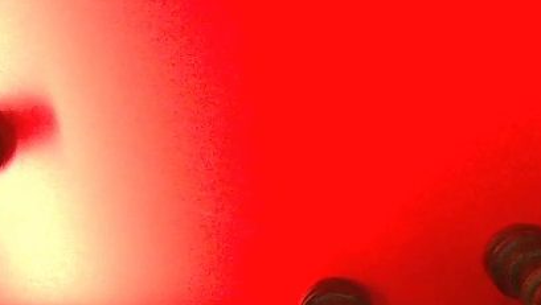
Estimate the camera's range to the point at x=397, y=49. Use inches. Roughly 4.2 inches.
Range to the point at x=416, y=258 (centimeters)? Roughly 11.6 centimeters.
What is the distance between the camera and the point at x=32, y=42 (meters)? Roughly 0.112 meters.
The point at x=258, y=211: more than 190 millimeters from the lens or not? No.
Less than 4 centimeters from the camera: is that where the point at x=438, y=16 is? No.
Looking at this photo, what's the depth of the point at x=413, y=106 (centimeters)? Roughly 11.0 centimeters.
